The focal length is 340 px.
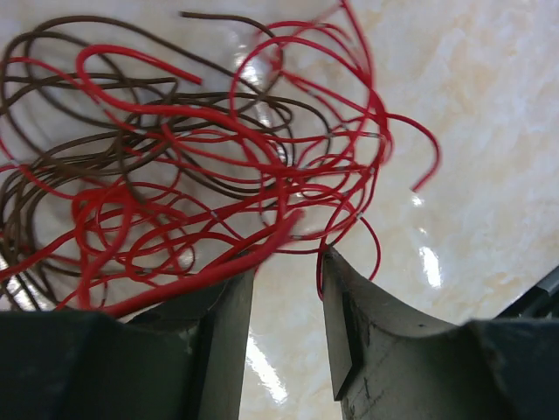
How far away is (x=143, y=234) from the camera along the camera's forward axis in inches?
5.73

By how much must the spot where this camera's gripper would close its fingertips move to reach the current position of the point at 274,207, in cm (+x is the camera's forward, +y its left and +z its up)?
(1.7, 0.5, 2.0)

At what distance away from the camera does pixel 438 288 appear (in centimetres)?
24.9

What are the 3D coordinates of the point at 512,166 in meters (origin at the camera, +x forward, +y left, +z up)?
(0.241, -0.163, 0.031)

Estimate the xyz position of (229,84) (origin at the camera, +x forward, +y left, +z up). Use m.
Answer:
(0.142, 0.023, 0.053)

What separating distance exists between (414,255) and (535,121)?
129 millimetres

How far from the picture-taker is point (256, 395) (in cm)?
20.4

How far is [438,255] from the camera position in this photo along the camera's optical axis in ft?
0.78

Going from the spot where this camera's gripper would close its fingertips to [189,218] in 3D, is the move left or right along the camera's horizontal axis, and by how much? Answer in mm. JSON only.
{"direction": "left", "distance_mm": 42}

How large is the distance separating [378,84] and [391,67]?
1.1cm

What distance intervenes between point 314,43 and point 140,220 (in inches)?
4.27

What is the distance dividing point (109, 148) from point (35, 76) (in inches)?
1.25

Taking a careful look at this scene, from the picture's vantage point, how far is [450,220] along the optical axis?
23.1 cm

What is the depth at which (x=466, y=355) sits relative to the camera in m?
0.03

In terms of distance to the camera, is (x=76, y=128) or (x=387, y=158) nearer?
(x=76, y=128)

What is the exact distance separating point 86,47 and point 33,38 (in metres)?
0.01

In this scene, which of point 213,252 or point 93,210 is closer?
point 93,210

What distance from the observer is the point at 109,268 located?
0.14 m

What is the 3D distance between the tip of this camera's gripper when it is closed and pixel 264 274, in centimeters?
3.6

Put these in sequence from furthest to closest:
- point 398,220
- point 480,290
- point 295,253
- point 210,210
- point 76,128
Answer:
point 480,290 → point 398,220 → point 295,253 → point 210,210 → point 76,128

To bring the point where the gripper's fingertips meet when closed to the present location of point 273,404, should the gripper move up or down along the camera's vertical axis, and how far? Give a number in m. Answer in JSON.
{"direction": "down", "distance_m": 0.103}

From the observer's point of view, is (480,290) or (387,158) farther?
(480,290)

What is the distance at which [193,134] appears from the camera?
139mm

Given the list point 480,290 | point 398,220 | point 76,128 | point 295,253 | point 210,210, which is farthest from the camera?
point 480,290

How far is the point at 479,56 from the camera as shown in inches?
7.72

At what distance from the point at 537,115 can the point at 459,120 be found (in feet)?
0.25

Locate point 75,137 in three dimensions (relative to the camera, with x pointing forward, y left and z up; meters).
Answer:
(0.125, 0.077, 0.027)
